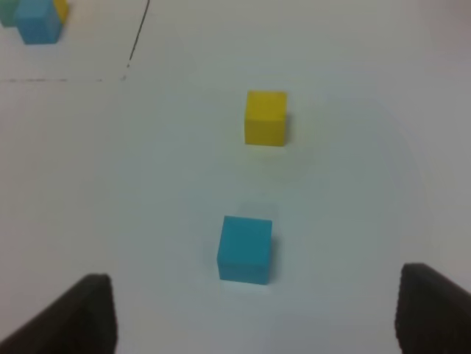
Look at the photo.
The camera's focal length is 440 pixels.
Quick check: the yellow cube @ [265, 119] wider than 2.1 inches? no
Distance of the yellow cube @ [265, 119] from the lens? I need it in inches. Around 16.9 inches.
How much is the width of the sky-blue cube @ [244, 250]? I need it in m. That'd be about 0.040 meters.
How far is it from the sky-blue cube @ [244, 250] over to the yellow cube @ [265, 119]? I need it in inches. I'd say 5.7 inches.
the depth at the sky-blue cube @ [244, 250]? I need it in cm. I'd estimate 34.1 centimeters.
